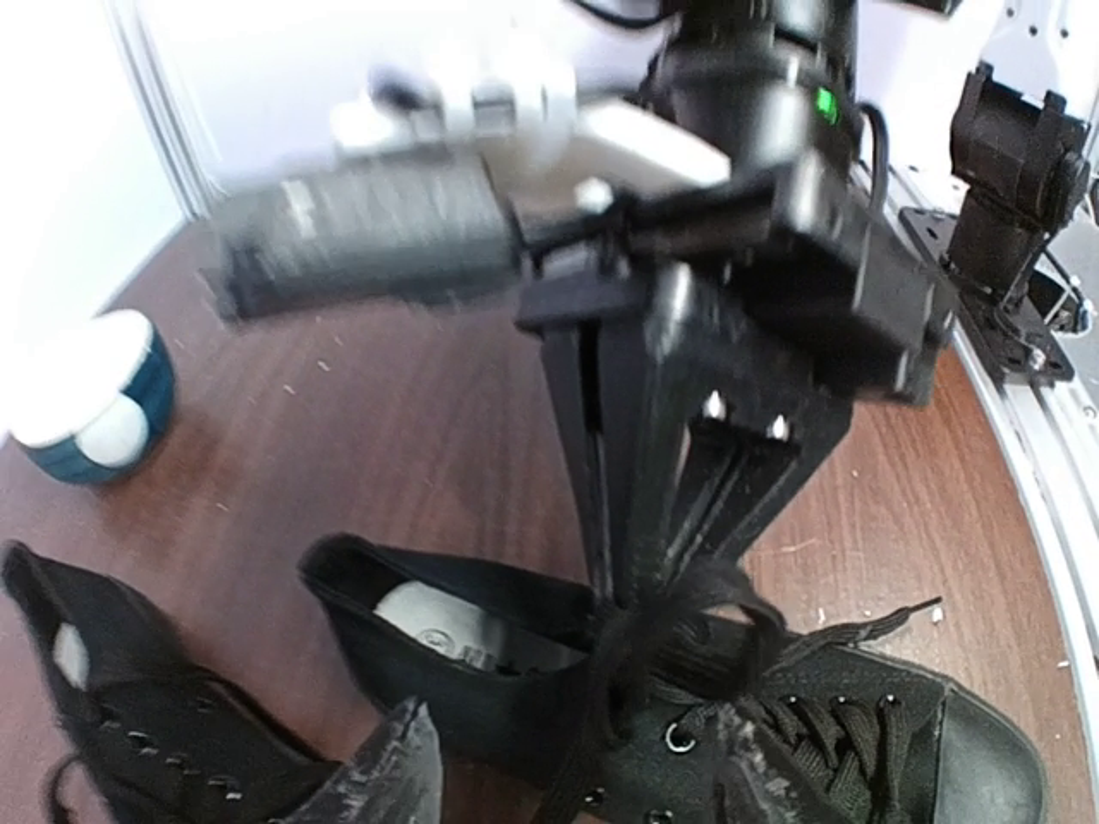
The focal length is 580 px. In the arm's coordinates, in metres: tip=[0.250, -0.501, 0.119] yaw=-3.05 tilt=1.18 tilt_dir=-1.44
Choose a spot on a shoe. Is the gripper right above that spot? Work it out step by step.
Shoe: at (661, 713)
Going straight down, the gripper lands at: (590, 773)
Error right in the image ≈ 0.019 m
Error up in the image ≈ 0.015 m
Image right, in the arm's axes = (cos(yaw), sin(yaw)) = (cos(-3.05), sin(-3.05)) = (-0.996, -0.091)
Image up, in the arm's axes = (-sin(yaw), cos(yaw)) = (0.091, -0.996)
Move = error right × image right + error up × image up = 0.019 × (-0.996, -0.091) + 0.015 × (0.091, -0.996) = (-0.018, -0.017) m
Target = tip + move = (0.250, -0.501) + (-0.018, -0.017) = (0.232, -0.518) m
Distance to move = √((-0.018)² + (-0.017)²) = 0.025 m
Lined up (within 0.02 m)? 0.025 ≥ 0.02, so no
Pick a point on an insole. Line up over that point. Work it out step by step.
Insole: at (443, 622)
Going straight down, the gripper lands at: (590, 773)
Error right in the image ≈ -0.047 m
Error up in the image ≈ 0.049 m
Image right, in the arm's axes = (cos(yaw), sin(yaw)) = (cos(-3.05), sin(-3.05)) = (-0.996, -0.091)
Image up, in the arm's axes = (-sin(yaw), cos(yaw)) = (0.091, -0.996)
Move = error right × image right + error up × image up = -0.047 × (-0.996, -0.091) + 0.049 × (0.091, -0.996) = (0.051, -0.045) m
Target = tip + move = (0.250, -0.501) + (0.051, -0.045) = (0.301, -0.546) m
Distance to move = √(0.051² + (-0.045)²) = 0.068 m
Lined up before the move (within 0.02 m)? 0.068 ≥ 0.02, so no
